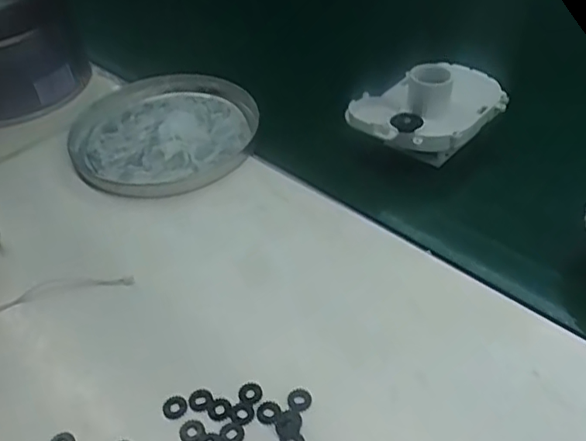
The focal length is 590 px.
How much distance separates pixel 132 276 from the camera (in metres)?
0.320

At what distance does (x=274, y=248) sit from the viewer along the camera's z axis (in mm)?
328

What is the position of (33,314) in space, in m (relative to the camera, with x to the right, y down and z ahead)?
(-0.135, 0.049, 0.305)

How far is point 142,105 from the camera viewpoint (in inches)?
17.46

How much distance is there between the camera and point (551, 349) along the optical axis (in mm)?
274

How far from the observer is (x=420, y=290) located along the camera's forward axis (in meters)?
0.297

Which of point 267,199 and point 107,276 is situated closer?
point 107,276

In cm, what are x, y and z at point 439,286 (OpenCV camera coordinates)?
(7.4, 3.3, 29.7)

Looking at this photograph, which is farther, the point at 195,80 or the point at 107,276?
the point at 195,80

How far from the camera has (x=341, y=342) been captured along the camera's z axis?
0.287 m

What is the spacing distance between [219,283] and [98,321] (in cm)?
6.6

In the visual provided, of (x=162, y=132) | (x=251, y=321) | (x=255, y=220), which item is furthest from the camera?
(x=162, y=132)

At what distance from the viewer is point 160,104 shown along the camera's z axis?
44.7 cm

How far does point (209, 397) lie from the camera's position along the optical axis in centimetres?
26.5

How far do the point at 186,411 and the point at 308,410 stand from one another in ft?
0.177

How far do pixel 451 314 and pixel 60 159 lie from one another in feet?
0.885

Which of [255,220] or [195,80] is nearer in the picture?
[255,220]

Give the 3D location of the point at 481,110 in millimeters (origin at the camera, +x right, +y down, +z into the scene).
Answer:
(122, -71, 378)

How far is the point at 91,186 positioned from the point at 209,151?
0.270 feet

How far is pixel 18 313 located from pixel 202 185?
133 millimetres

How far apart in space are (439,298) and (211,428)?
12.6 cm

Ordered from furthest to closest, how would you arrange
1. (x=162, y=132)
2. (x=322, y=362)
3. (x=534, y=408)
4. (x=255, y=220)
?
(x=162, y=132), (x=255, y=220), (x=322, y=362), (x=534, y=408)

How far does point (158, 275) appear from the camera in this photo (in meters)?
0.328
